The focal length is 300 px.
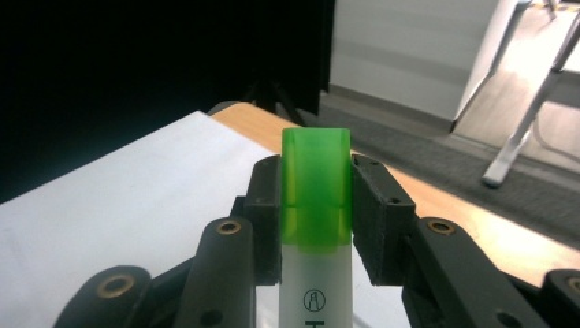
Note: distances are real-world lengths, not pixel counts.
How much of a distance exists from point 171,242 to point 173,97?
84.8 centimetres

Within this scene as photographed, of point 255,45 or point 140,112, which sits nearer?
point 140,112

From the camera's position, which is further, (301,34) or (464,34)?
(464,34)

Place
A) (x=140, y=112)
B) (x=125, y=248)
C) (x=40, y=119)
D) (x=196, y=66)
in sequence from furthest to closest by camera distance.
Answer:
(x=196, y=66)
(x=140, y=112)
(x=40, y=119)
(x=125, y=248)

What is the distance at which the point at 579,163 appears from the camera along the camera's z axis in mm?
1448

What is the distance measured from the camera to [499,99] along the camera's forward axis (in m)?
1.955

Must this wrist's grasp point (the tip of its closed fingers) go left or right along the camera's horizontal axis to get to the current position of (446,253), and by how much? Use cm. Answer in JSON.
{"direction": "right", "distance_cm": 2.2}

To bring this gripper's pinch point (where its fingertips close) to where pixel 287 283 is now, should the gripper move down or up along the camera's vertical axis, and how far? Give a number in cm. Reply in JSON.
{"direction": "down", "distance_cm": 2.6}

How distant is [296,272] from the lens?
0.082 metres

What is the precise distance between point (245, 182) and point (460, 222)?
269 mm

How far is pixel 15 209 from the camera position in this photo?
1.176 ft

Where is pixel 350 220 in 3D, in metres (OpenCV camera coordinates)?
(0.018, 0.017, 0.087)

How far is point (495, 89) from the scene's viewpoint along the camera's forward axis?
6.745 feet

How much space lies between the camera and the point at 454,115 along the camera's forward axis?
160.1 centimetres

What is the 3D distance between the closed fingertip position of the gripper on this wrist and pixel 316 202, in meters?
0.027

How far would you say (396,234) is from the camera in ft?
0.231

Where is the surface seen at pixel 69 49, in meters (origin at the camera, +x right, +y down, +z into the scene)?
(-0.553, -0.286, 0.740)

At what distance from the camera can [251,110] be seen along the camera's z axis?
0.570m

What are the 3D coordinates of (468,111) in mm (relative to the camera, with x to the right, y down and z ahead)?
(1113, -325, 1839)

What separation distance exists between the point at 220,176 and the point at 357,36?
1.603 meters

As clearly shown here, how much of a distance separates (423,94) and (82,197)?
167.9cm

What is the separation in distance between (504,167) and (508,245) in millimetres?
1263

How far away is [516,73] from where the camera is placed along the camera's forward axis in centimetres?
225.5

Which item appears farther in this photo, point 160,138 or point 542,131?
point 542,131

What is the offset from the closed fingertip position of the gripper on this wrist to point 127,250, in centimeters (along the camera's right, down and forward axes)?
(-17.8, 8.5, 19.7)

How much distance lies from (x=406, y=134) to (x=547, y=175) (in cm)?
65.8

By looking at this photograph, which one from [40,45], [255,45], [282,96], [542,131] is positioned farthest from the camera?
[542,131]
